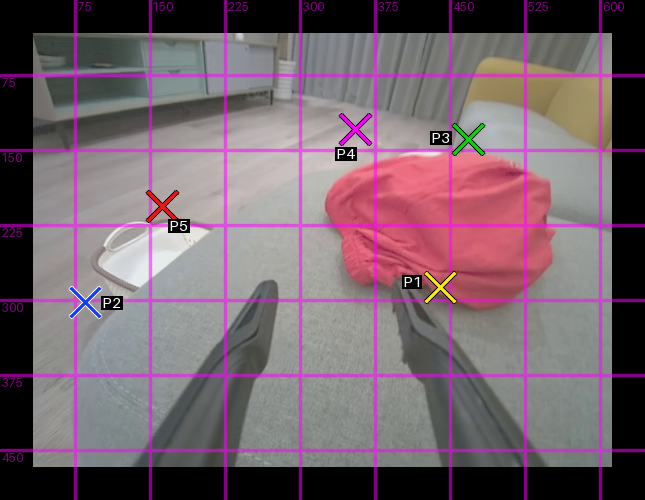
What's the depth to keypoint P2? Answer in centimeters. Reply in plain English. It's 69.8 centimetres away.
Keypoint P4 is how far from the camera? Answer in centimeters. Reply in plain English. Depth: 248.6 centimetres.
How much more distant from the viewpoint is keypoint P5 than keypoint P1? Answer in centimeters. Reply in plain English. Estimated 87.7 centimetres.
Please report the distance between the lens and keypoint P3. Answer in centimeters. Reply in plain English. Roughly 149.9 centimetres from the viewpoint.
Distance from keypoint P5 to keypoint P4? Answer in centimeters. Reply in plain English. About 183.8 centimetres.
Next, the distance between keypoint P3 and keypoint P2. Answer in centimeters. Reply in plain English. 168.8 centimetres or so.
